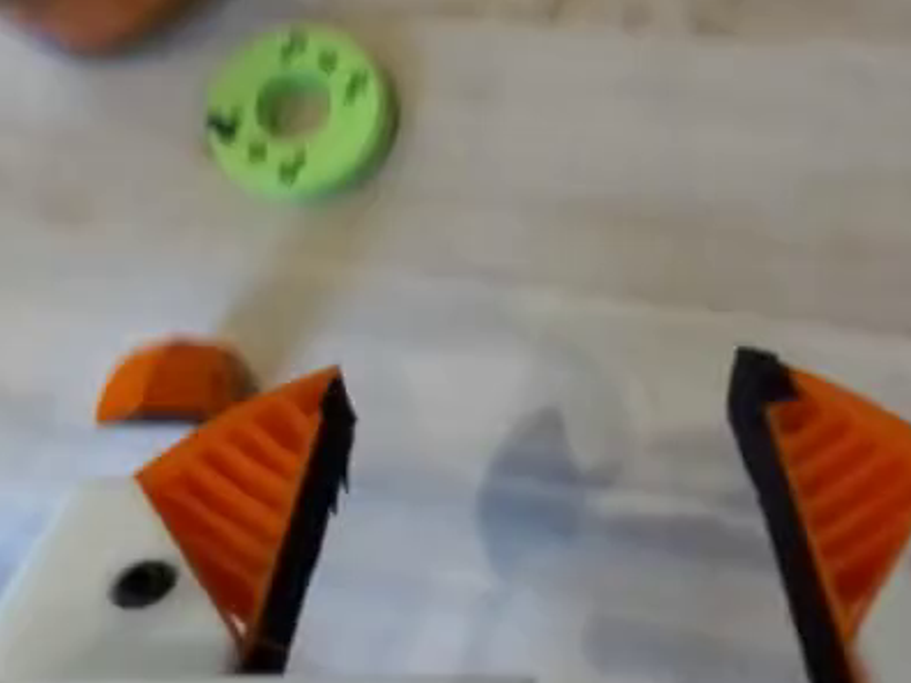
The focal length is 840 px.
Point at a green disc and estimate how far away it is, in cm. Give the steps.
Location: (298, 93)
Opposite edges: (211, 113), (393, 113)
Apparent size = 393 - 211 = 182 px
Physical size ≈ 8.9 cm
Distance from the camera = focal length × physical size / apparent size = 840 × 8.9 / 182 = 41.1 cm
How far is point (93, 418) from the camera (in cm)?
41.3
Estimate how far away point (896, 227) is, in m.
0.378
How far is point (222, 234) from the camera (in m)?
0.420
